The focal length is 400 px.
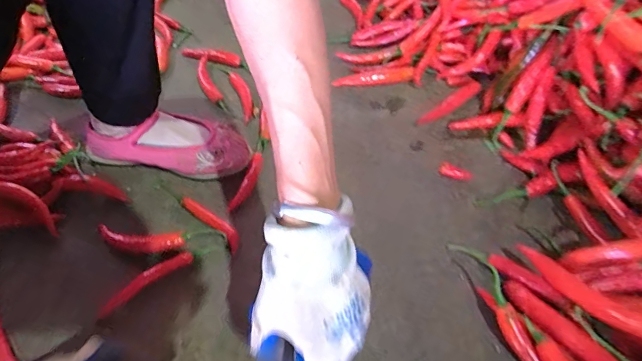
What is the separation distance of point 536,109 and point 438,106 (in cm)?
13.0

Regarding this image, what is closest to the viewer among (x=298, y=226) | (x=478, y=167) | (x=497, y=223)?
(x=298, y=226)

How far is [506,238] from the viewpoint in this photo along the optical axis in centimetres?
49.8

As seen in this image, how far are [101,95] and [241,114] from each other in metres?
0.383

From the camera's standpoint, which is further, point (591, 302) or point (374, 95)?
point (374, 95)

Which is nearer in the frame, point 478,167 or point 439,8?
point 478,167

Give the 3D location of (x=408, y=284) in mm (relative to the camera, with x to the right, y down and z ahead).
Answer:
(95, 115, 453)

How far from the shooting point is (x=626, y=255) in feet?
1.371

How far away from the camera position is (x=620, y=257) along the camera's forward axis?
1.380ft

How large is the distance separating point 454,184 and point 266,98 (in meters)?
0.369

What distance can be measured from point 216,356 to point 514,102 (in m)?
0.505

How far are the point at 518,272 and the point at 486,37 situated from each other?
38.0cm

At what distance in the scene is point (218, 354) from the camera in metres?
0.393

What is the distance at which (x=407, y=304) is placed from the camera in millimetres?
438

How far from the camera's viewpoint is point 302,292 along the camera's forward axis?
0.254m

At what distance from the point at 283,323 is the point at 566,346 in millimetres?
289

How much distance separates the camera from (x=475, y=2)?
0.679m

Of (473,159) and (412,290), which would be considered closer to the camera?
(412,290)

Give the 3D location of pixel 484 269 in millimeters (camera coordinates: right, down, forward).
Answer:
(179, 98, 459)

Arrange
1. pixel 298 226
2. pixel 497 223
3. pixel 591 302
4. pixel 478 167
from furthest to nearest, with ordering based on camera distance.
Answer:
pixel 478 167 → pixel 497 223 → pixel 591 302 → pixel 298 226

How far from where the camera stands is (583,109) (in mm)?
554

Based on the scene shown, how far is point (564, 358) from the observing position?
389 millimetres

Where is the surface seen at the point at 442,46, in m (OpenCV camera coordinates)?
(0.205, -0.231, 0.698)
